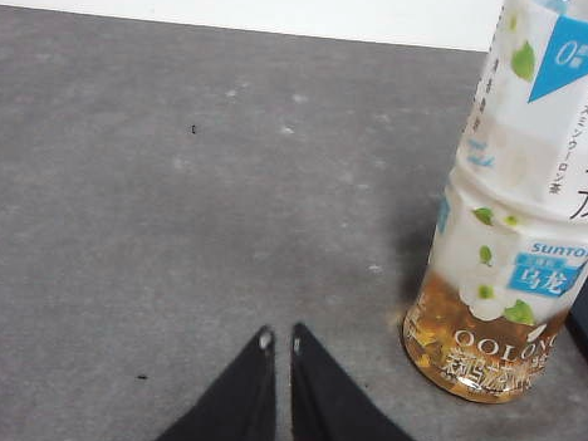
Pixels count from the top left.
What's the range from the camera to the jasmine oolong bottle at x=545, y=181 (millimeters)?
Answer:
206 mm.
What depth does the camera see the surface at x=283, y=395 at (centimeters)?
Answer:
25.8 cm.
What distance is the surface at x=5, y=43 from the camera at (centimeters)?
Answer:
56.1 cm.
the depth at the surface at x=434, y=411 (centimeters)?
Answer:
26.1 cm.
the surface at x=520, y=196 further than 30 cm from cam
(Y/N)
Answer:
N.
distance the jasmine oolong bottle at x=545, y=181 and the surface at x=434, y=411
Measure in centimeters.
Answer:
11.7 cm.
